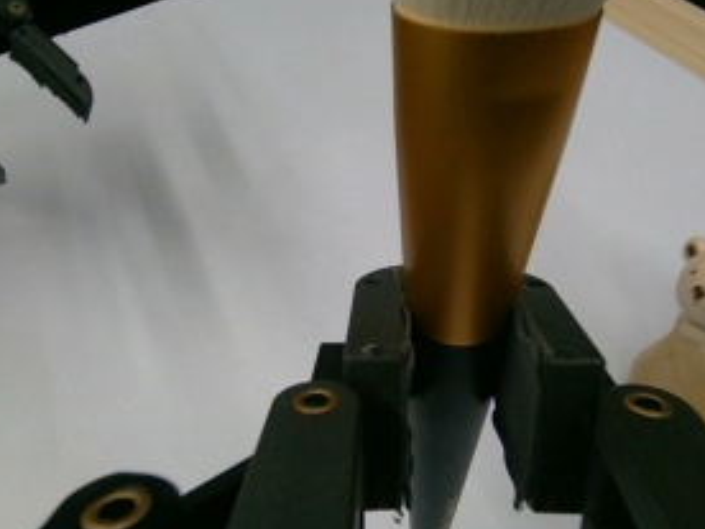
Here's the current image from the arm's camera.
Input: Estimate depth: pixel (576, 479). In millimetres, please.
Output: 72
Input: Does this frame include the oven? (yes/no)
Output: no
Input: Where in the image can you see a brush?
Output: (484, 157)
